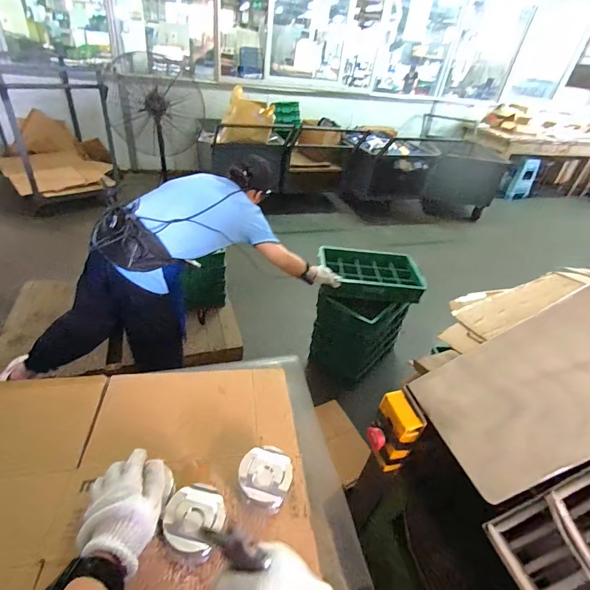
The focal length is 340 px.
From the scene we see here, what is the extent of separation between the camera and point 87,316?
4.356ft

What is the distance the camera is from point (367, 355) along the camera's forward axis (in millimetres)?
1731

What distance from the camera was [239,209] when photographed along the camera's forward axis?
4.057ft

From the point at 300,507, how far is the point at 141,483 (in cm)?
25.1

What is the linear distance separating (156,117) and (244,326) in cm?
158.8

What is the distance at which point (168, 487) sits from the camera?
1.661 feet

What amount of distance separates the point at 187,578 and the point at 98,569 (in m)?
0.130

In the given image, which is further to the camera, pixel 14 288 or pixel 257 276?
pixel 14 288

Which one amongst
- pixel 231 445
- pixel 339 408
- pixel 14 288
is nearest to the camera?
pixel 231 445

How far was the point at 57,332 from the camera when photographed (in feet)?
4.196

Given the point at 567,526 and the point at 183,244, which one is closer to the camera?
the point at 567,526

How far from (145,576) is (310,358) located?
4.763 ft

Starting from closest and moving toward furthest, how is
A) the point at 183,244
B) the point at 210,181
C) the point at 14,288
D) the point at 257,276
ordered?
1. the point at 183,244
2. the point at 210,181
3. the point at 257,276
4. the point at 14,288

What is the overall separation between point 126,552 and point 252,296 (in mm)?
1618

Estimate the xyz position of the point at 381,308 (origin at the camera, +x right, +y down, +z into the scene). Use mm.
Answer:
(422, 63, 1669)

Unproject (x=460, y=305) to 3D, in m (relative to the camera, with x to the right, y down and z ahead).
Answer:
(0.780, 0.044, 1.630)

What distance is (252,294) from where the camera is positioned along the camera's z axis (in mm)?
1994

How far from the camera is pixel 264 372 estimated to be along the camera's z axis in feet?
2.480

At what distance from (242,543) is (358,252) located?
1602mm

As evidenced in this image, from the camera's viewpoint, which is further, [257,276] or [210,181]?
[257,276]

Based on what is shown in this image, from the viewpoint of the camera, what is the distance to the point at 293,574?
36.3 cm

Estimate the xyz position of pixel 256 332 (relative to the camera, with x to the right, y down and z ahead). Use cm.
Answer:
(-23.3, 21.9, 201.5)

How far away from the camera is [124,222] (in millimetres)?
983
